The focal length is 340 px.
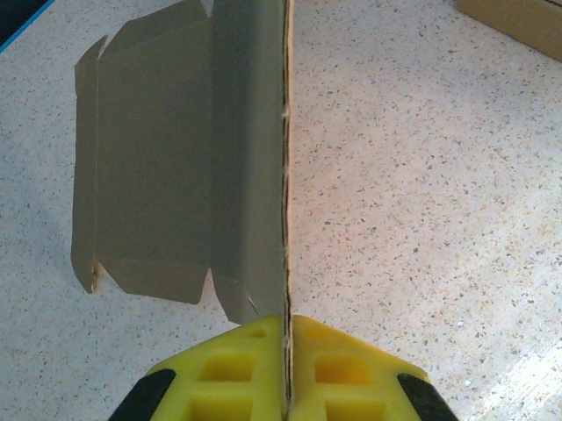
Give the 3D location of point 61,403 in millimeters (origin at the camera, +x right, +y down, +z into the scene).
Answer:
(-202, 179, 311)

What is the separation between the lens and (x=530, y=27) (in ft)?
0.91

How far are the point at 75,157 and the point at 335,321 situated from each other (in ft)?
1.03

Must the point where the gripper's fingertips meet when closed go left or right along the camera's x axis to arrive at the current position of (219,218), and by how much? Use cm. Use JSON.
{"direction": "left", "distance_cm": 5.5}

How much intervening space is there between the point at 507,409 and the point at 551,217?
5.68 inches

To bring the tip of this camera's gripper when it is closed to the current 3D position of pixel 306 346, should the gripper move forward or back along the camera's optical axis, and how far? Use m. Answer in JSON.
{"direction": "back", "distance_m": 0.020}

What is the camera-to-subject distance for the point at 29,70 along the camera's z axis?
1.349ft

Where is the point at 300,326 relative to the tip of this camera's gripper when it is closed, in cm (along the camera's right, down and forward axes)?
(0.4, -0.6, -1.0)

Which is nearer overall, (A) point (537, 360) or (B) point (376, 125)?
(A) point (537, 360)

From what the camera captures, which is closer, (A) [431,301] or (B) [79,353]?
(A) [431,301]

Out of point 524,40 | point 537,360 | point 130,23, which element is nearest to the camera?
point 537,360

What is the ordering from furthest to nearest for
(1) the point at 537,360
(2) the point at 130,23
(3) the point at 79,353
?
(2) the point at 130,23 > (3) the point at 79,353 > (1) the point at 537,360

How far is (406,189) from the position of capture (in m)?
0.29

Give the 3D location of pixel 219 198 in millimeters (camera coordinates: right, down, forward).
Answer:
(-54, -10, 301)

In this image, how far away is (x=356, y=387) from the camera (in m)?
0.06

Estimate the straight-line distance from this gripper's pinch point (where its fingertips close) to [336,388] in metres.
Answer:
0.04

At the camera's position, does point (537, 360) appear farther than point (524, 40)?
No

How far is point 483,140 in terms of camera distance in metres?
0.28

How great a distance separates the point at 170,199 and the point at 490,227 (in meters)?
0.27

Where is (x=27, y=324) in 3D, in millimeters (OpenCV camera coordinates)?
(-252, 114, 336)

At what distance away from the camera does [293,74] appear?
13.03 inches

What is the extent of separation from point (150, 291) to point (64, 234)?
0.12m

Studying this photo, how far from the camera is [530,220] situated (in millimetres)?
260

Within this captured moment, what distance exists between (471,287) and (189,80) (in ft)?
1.00

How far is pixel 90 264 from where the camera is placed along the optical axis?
0.33 m

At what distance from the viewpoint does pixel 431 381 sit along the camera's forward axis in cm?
25.2

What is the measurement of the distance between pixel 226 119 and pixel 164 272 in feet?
0.49
